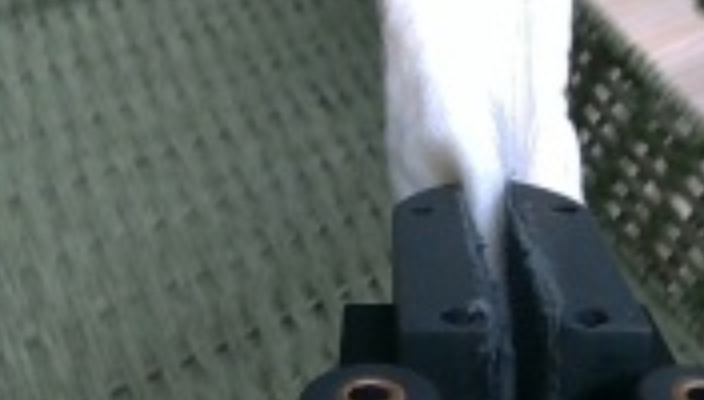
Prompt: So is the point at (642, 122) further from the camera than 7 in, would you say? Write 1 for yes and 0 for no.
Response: 1

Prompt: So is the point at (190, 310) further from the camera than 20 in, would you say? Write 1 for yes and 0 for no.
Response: 0

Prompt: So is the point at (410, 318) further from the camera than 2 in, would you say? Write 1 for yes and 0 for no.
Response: 1

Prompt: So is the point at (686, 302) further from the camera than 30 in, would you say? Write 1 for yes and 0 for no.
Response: 0

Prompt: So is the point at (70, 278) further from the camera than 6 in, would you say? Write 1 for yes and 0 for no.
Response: 1

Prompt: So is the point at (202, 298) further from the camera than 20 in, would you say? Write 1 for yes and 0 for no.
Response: 0

